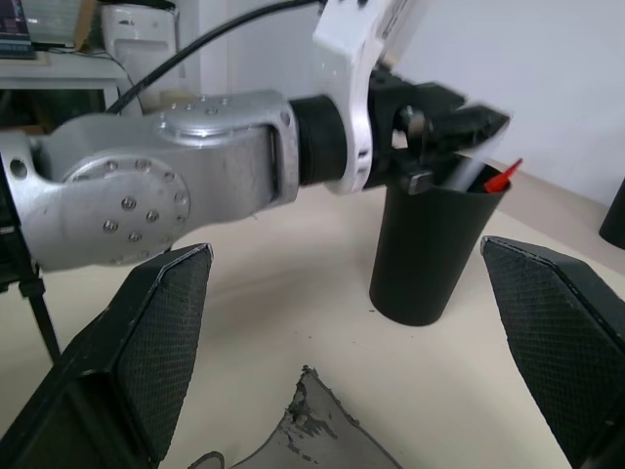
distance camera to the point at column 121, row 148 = 15cm
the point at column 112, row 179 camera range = 14cm
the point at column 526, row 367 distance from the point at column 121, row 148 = 15cm
